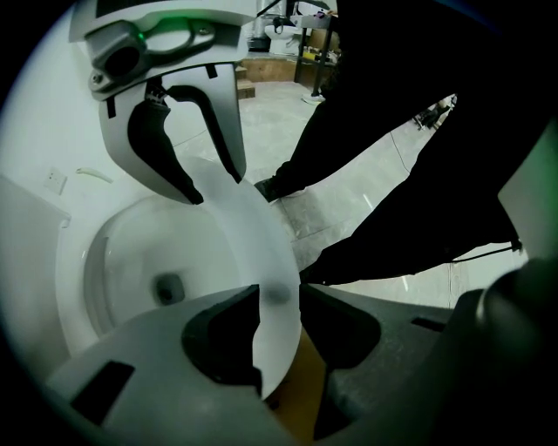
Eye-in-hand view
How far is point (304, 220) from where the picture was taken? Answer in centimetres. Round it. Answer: 57 centimetres
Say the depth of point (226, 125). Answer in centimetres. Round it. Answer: 8 centimetres
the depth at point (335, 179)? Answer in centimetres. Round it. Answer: 65 centimetres
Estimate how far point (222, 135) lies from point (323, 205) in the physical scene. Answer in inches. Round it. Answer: 23 inches
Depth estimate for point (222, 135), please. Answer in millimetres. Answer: 82 millimetres
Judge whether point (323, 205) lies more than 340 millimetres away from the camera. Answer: yes
